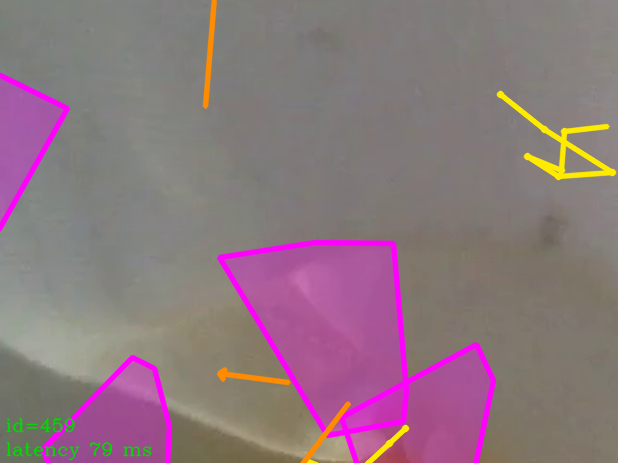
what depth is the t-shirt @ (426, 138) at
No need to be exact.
76 millimetres
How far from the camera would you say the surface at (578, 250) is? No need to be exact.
82 millimetres
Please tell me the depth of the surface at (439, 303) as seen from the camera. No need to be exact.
83 millimetres
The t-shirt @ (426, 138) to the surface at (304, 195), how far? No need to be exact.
14 millimetres
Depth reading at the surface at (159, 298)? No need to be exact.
76 millimetres
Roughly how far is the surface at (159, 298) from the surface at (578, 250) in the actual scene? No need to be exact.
46 millimetres
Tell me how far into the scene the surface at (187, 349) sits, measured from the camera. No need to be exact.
79 millimetres
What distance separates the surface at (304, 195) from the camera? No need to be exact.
76 millimetres
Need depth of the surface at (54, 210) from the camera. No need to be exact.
71 millimetres
